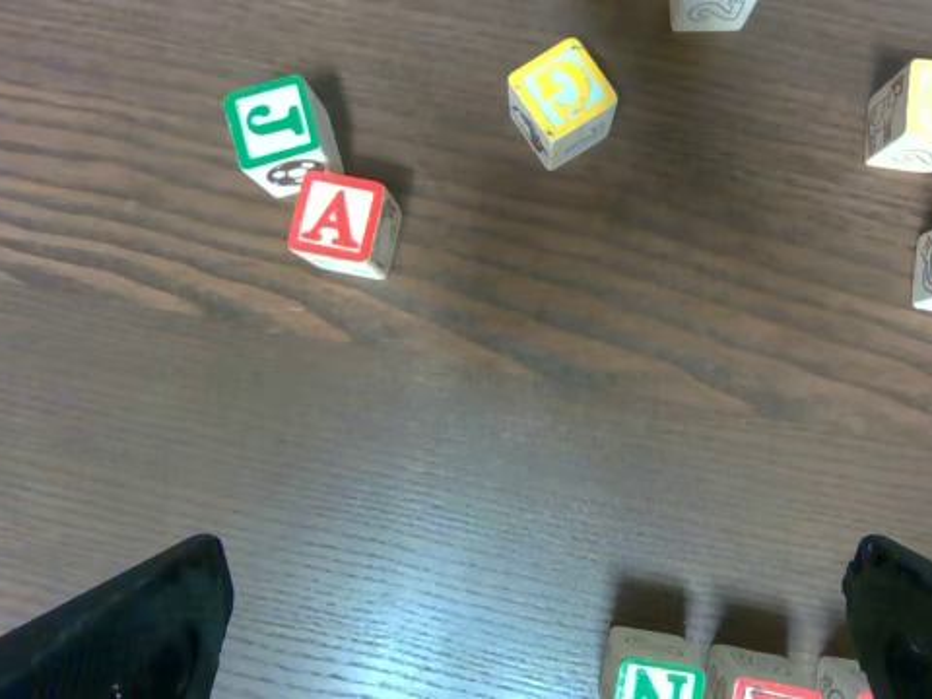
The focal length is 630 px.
Question: How far should the end effector advance along its axis to be level with the green-R wooden cube @ (276, 109)? Report lengths in inches.
Answer: 6.7

Question: Looking at the image, is the green-R wooden cube @ (276, 109) situated on the gripper's left or right?
Answer: left

Question: Along the approach direction, how far is the red-bordered cube @ (348, 214) past the fingertips? Report lengths in inches.
Answer: 5.9

Question: Check whether the end effector's approach axis comes within 2 inches of the red-bordered cube @ (348, 214). Reply YES or NO.
Answer: NO

Question: What vertical offset, in the gripper frame, lies between the green-R wooden cube @ (276, 109) and the gripper's approach axis? Report lengths in inches. Count up as positive.
Answer: 2.0

